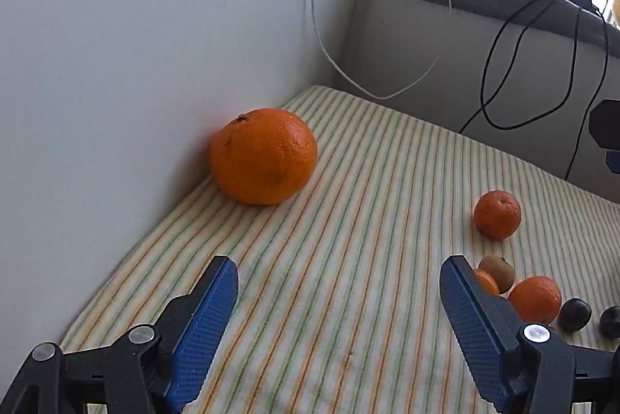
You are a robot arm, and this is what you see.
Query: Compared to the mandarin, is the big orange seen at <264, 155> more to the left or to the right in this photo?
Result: left
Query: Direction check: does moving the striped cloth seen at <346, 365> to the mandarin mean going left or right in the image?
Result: right
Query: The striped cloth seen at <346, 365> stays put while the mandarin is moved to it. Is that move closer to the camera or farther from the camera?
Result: closer
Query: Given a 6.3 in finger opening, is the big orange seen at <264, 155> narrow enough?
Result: Yes
